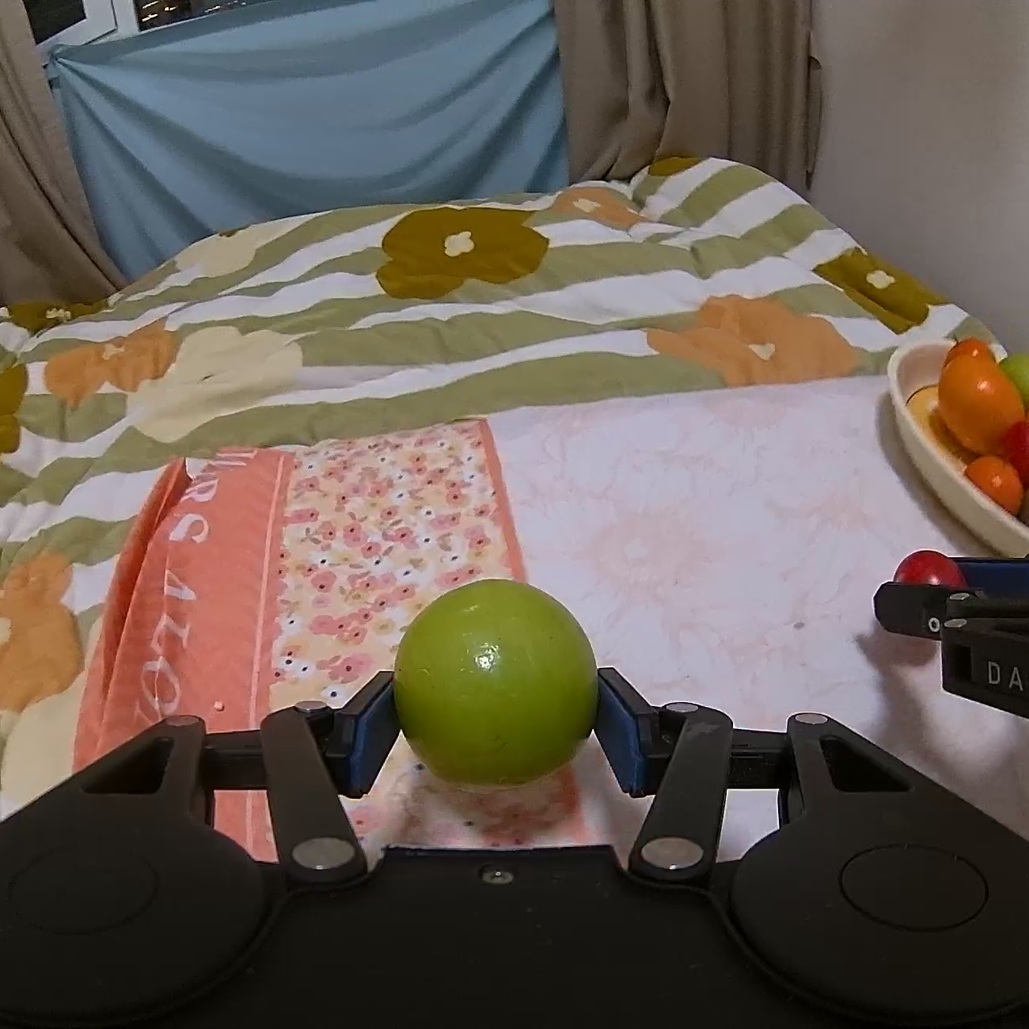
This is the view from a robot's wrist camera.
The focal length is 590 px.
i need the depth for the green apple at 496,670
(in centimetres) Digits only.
12.3
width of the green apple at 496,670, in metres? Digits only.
0.046
